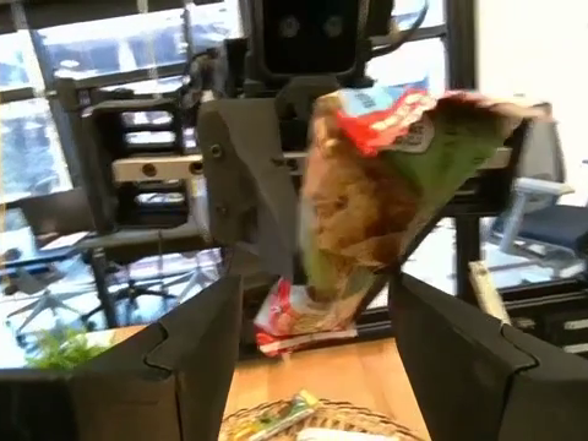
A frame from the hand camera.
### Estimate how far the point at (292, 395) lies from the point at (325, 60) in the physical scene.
Straight line: 489 mm.

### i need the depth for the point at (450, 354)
The point at (450, 354) sits about 76 mm away.

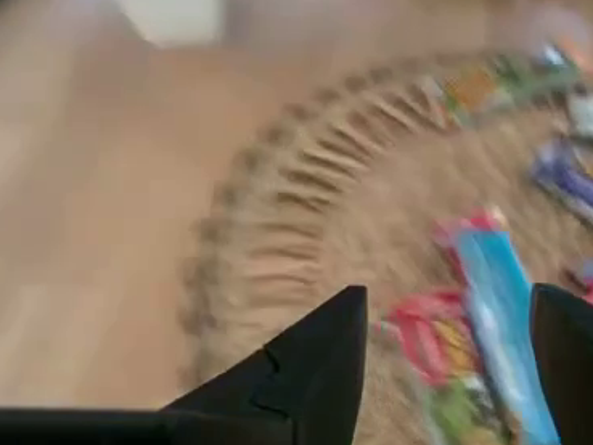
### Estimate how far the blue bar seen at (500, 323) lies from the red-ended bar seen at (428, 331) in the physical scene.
Straight line: 37 mm.

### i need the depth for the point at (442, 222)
The point at (442, 222) sits about 286 mm away.

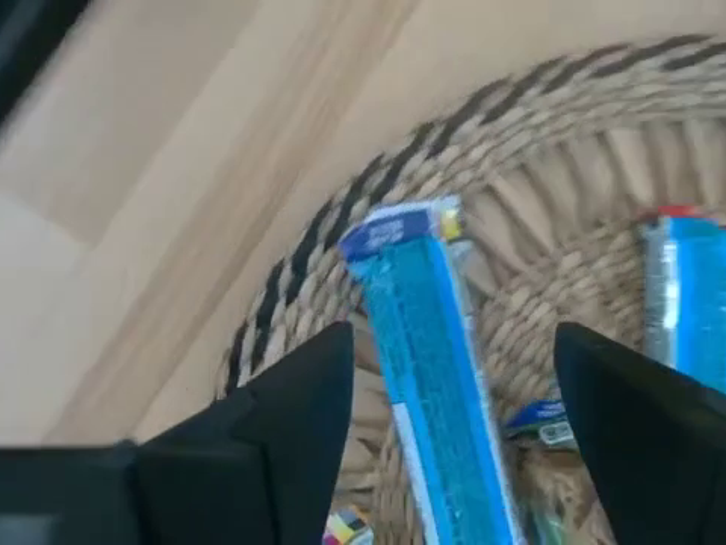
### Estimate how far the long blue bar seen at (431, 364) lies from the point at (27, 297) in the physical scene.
Straight line: 123 mm.

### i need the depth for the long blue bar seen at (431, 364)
The long blue bar seen at (431, 364) sits about 133 mm away.

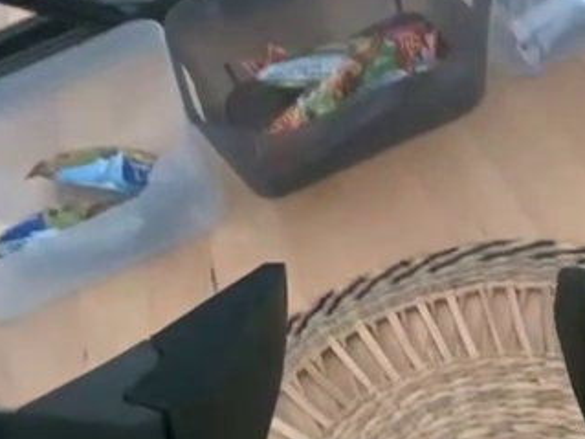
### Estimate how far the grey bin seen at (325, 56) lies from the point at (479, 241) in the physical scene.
Straight line: 150 mm.

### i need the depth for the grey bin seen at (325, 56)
The grey bin seen at (325, 56) sits about 370 mm away.

